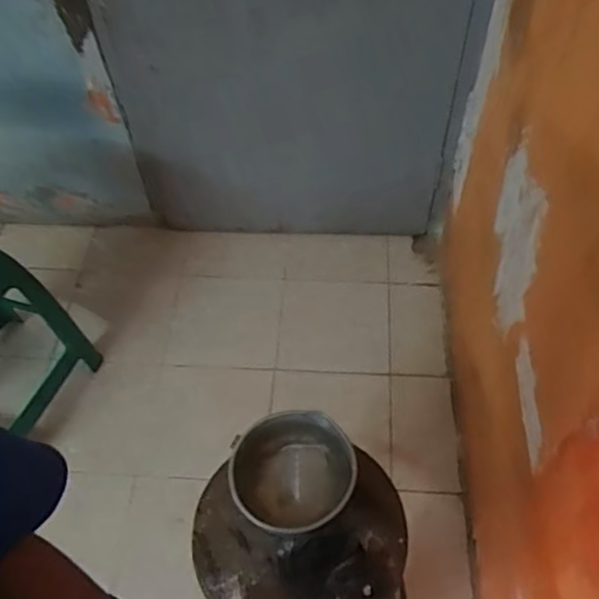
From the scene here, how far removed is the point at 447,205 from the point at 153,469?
105.0cm

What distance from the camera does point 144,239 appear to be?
1.856 meters

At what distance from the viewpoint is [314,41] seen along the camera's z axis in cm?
126.5

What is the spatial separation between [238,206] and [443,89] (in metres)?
0.668

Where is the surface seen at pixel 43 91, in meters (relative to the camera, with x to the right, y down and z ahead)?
(-0.629, -0.510, 1.505)

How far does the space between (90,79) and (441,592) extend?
1.394m

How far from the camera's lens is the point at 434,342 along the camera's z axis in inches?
65.48

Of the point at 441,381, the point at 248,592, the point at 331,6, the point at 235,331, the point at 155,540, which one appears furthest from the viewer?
the point at 235,331

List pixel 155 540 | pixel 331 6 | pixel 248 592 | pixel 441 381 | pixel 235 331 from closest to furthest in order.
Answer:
pixel 248 592 < pixel 331 6 < pixel 155 540 < pixel 441 381 < pixel 235 331

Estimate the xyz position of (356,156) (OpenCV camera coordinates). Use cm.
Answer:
(15.5, -38.7, 165.8)

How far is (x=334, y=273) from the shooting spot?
5.969ft

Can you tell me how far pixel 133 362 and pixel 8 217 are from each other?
2.098ft

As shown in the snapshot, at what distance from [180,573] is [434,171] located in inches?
47.12

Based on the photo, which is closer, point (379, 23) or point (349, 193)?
point (379, 23)

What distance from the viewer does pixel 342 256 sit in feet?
6.098

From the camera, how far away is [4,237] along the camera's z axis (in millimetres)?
1910

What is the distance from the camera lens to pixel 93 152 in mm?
1674

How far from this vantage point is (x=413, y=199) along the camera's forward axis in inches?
70.13

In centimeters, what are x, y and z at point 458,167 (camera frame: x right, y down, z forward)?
(41.6, -34.5, 160.0)

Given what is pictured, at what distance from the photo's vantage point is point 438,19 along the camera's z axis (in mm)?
1252

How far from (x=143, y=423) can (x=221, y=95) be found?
2.724 feet

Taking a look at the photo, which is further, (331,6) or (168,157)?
(168,157)

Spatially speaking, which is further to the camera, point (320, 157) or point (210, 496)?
point (320, 157)
